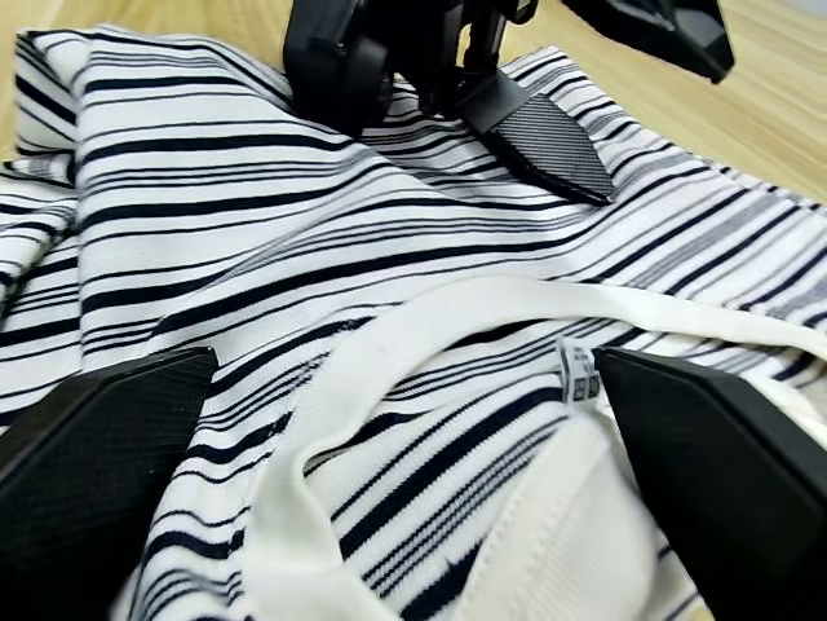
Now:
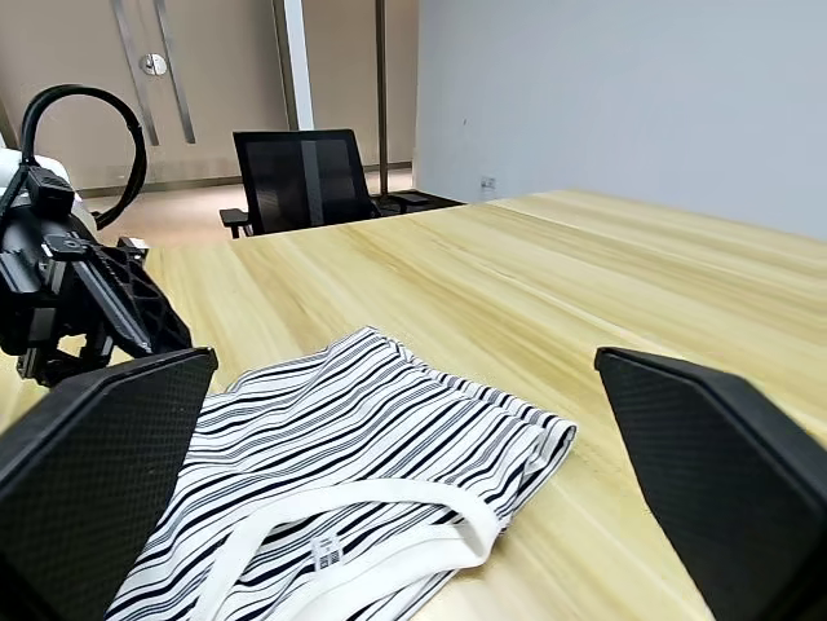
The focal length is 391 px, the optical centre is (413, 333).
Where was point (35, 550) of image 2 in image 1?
on the gripper
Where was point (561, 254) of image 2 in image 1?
[782, 65]
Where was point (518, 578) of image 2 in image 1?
out of view
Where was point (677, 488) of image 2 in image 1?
on the gripper
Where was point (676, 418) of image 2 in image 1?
on the gripper
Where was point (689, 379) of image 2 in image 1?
on the gripper
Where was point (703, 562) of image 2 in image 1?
on the gripper
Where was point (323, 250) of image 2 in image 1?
out of view
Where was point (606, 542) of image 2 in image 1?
out of view
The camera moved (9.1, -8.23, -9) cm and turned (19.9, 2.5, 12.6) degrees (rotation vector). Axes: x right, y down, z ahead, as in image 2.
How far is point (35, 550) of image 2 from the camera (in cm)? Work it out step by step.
Match in image 1: it moves with the camera, so can't triangulate
Depth ≈ 4.6 cm
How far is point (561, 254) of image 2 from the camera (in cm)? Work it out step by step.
Match in image 1: (782, 65)
Lens distortion: too large to triangulate
Depth ≈ 58.6 cm
